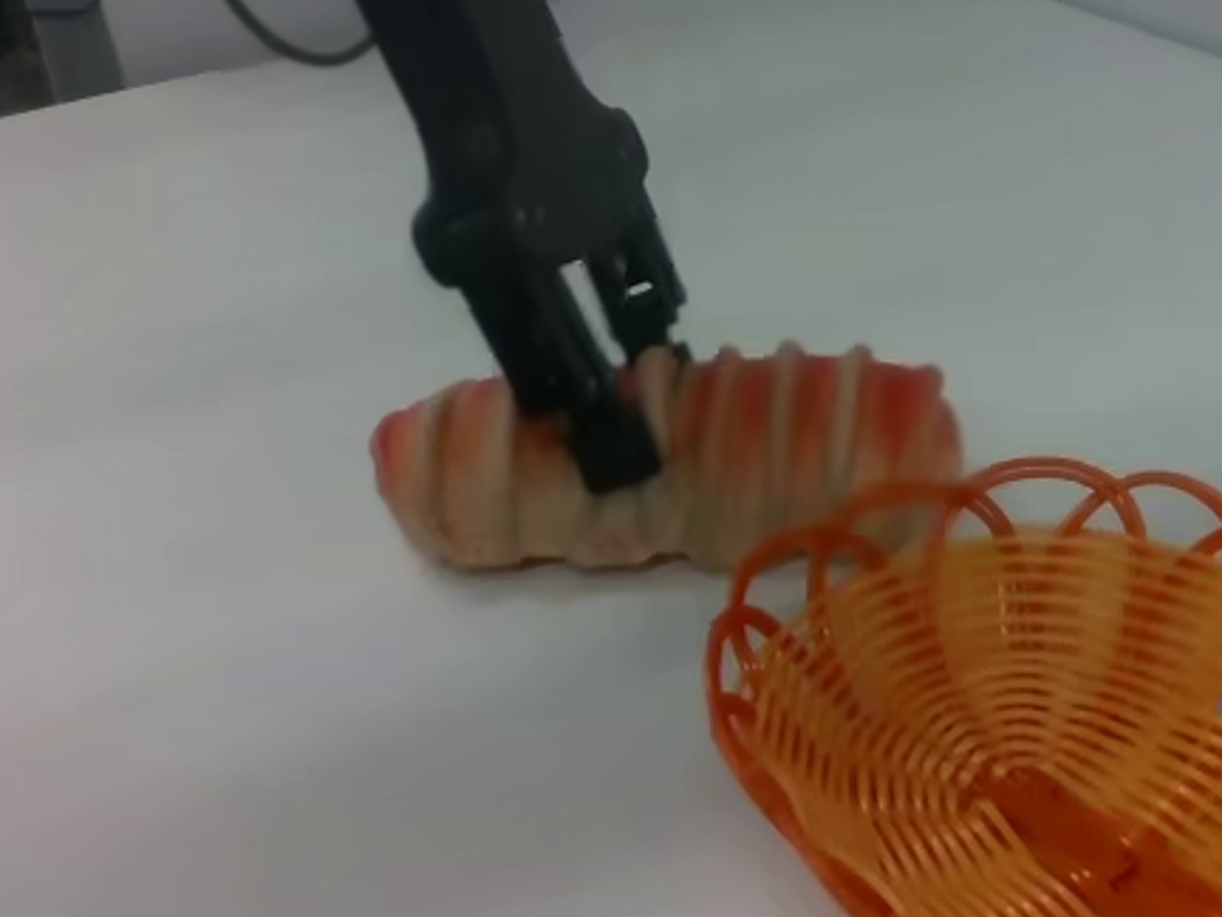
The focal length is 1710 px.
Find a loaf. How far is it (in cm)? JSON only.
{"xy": [779, 423], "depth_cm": 40.2}
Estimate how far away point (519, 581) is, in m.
0.42
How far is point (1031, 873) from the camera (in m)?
0.31
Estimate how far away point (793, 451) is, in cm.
40.0
